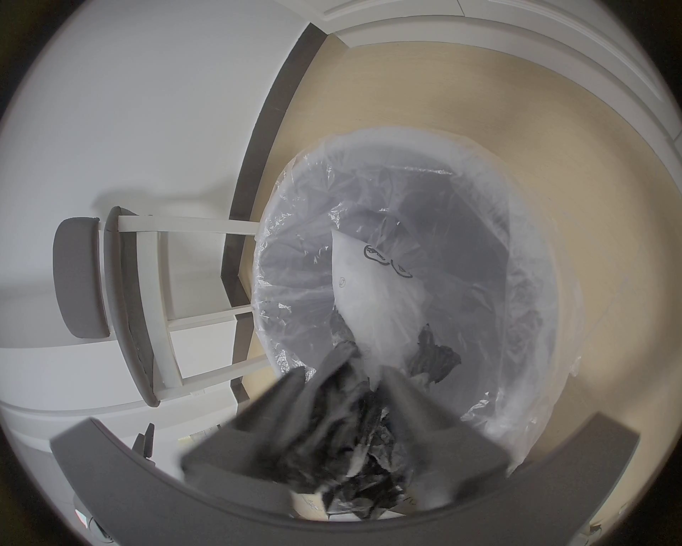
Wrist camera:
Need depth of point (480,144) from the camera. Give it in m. Close to 0.209 m.
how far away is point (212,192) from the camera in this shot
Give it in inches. I'd say 23.0 in.
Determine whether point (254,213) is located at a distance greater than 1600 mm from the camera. No
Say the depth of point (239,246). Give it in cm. 80.8 cm, roughly.
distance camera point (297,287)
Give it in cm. The depth is 19.2 cm.
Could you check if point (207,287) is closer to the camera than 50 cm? No
